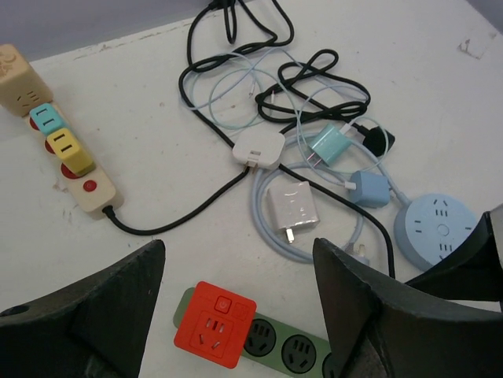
Sliding the white plug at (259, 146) over to the red cube adapter would move it in the image in this vertical direction: down.
the depth move for the red cube adapter to reach the white plug, relative to the camera, is farther
Toward the green socket strip, the white plug must move in the image in this vertical direction: down.
To line up with the gripper, the red cube adapter must be moved to the right in this image.
To avoid the white plug, the gripper should sidestep left.
In image coordinates, the green socket strip lies on the following side of the gripper: right.
